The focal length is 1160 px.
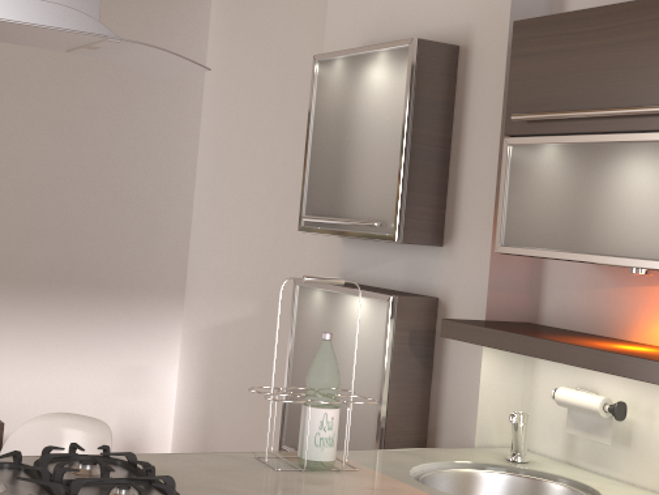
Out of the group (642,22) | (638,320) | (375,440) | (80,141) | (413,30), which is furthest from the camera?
(80,141)

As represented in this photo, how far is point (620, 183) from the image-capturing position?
8.56 ft

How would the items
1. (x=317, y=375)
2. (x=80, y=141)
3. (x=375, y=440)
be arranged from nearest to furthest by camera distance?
(x=317, y=375) → (x=375, y=440) → (x=80, y=141)

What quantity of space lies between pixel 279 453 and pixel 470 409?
64 centimetres

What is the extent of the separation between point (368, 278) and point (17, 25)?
1876 millimetres

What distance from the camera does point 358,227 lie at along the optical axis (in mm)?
3553

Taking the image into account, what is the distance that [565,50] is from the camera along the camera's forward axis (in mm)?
2780

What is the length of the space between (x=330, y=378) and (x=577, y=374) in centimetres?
77

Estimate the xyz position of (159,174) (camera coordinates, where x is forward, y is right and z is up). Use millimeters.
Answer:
(5330, -786, 339)

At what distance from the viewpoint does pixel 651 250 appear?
252 cm

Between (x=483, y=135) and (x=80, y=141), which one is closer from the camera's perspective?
(x=483, y=135)

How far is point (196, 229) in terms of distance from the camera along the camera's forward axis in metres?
5.37

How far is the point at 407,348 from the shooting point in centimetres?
340

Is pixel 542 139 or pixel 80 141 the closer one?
pixel 542 139

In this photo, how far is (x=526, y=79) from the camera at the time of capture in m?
2.90

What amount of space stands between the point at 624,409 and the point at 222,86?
2861 mm

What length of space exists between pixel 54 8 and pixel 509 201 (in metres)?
1.30

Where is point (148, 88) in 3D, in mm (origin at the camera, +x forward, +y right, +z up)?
(5275, -836, 733)

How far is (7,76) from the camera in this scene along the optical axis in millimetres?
4944

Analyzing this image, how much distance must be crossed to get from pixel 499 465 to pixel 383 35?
149 centimetres

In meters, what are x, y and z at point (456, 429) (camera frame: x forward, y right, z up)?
(3.33, 0.36, -0.51)

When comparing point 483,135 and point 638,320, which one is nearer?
point 638,320

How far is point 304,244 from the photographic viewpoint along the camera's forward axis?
447cm
